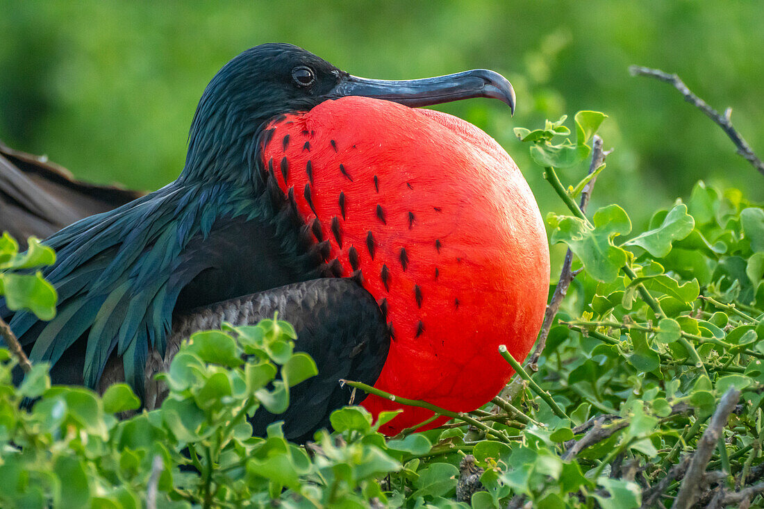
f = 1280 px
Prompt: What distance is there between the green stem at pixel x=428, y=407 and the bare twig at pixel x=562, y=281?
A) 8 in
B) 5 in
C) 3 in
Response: B

